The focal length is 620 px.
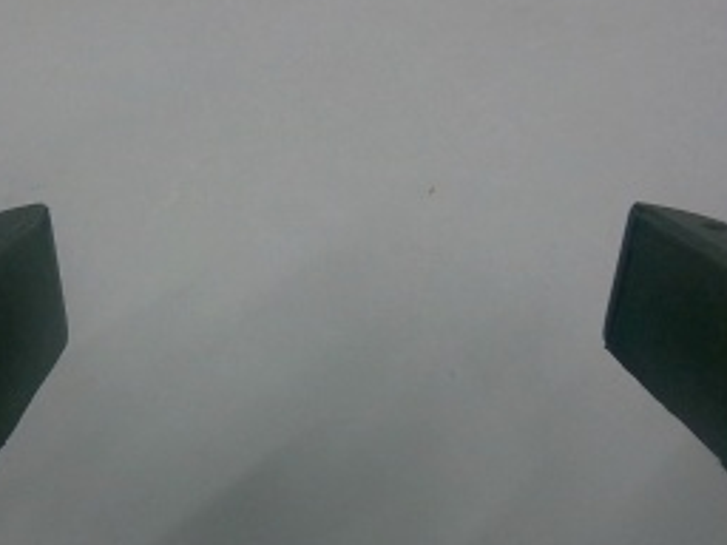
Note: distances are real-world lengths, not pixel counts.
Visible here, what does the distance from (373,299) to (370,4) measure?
0.475 feet

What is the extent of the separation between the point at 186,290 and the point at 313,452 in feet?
0.174

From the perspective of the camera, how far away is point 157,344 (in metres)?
0.142

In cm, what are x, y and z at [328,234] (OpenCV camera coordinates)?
(-1.0, -1.0, 16.5)

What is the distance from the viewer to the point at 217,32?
0.751ft

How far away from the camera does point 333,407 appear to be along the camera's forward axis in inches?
5.28

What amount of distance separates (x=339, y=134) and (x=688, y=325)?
0.419ft

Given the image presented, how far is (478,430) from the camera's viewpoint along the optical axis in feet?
0.434

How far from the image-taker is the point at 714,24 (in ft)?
0.768

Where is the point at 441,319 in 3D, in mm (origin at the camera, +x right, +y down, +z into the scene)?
(18, 11, 149)

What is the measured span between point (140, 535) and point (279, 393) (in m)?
0.039

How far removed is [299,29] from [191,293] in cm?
12.7

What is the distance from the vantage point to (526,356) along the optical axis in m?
0.144

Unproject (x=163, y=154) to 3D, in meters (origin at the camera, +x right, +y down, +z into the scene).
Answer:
(-0.062, -0.036, 0.184)

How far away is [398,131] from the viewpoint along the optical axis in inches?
7.56

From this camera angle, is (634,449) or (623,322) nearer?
(623,322)

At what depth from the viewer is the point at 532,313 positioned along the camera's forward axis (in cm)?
15.1

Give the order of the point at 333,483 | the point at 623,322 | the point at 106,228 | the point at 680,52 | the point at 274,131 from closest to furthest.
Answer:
1. the point at 623,322
2. the point at 333,483
3. the point at 106,228
4. the point at 274,131
5. the point at 680,52

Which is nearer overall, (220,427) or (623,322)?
(623,322)

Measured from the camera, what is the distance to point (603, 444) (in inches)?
5.18

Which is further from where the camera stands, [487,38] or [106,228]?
[487,38]

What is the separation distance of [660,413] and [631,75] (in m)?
0.125

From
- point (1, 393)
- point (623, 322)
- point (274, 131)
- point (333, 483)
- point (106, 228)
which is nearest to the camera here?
point (1, 393)
